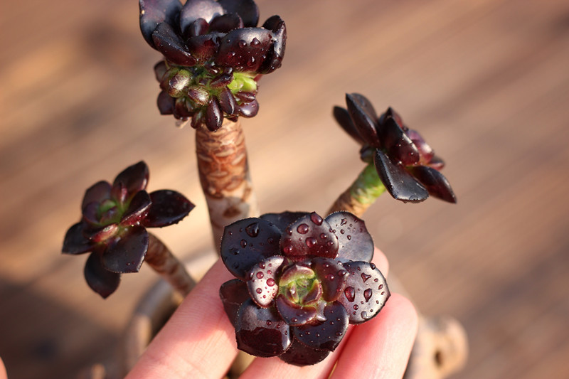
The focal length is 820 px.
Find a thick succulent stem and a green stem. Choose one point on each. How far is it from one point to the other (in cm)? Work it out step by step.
Thick succulent stem: pixel (225, 176), depth ≈ 22.8 cm
Green stem: pixel (360, 193), depth ≈ 23.3 cm
Difference across the image ≈ 3.8 cm
Depth difference = 23.3 - 22.8 = 0.5 cm
Distance = √(difference across the image² + depth difference²) = √(3.8² + 0.5²) = 3.8 cm
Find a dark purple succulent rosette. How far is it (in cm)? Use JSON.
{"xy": [299, 283], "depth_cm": 20.9}
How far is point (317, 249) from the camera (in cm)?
20.6
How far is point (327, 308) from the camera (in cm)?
20.8
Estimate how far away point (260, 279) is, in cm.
20.5
